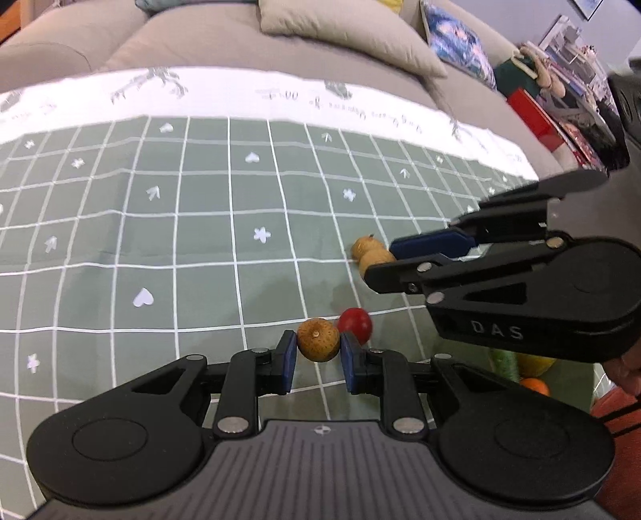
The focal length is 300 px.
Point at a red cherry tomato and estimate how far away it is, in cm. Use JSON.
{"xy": [355, 320], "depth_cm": 20.4}
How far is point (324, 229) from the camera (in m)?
0.26
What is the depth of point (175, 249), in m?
0.21
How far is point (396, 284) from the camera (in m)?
0.15
